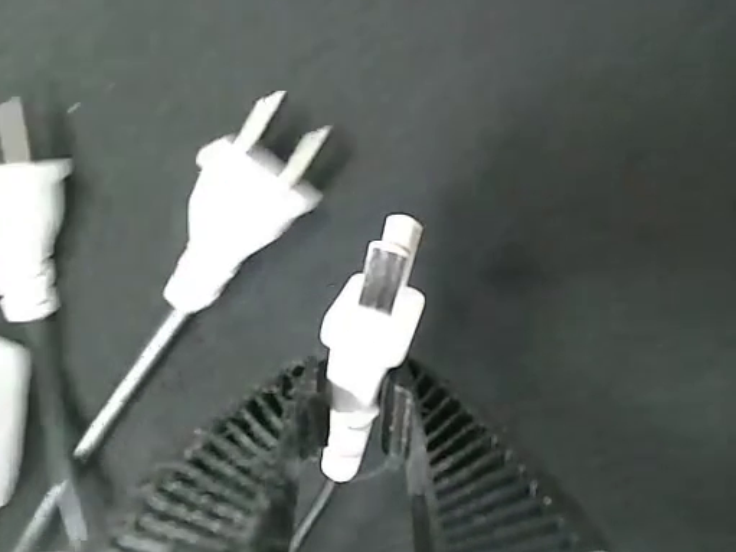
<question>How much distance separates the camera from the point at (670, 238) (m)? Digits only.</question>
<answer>0.131</answer>
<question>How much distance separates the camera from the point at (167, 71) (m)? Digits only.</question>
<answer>0.149</answer>
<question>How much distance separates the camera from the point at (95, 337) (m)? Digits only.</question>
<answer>0.170</answer>
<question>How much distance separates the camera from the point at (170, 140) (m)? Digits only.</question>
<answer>0.152</answer>
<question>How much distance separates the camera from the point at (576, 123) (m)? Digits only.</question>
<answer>0.130</answer>
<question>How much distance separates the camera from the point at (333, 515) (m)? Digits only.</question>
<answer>0.167</answer>
